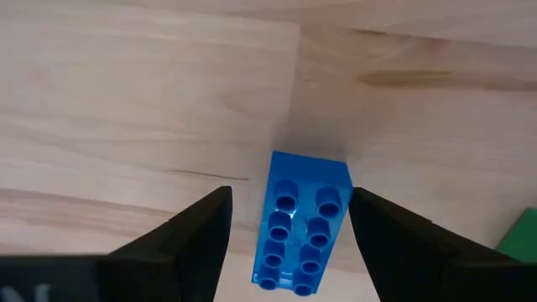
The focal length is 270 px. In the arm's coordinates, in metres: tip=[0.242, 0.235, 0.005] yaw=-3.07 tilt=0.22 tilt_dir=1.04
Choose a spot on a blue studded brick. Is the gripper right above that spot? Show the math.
Blue studded brick: pixel (303, 222)
Where the gripper would land: (293, 194)
Error right in the picture ≈ 0.005 m
Error up in the picture ≈ -0.006 m
Picture right, in the arm's axes = (cos(yaw), sin(yaw)) = (cos(-3.07), sin(-3.07)) = (-0.997, -0.072)
Picture up, in the arm's axes = (-sin(yaw), cos(yaw)) = (0.072, -0.997)
Move = error right * picture right + error up * picture up = 0.005 * (-0.997, -0.072) + (-0.006) * (0.072, -0.997) = (-0.005, 0.006) m
Goal = tip + move = (0.242, 0.235) + (-0.005, 0.006) = (0.237, 0.241) m
Length of the move = sqrt((-0.005)^2 + 0.006^2) = 0.008 m
Lined up (within 0.02 m)? 0.008 < 0.02, so yes
